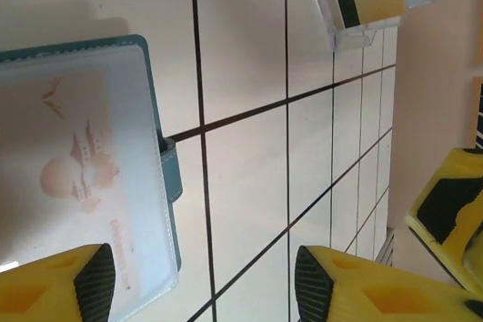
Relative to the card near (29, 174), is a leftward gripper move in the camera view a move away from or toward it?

Toward.

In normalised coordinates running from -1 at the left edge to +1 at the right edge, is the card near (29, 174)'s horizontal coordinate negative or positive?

Negative.

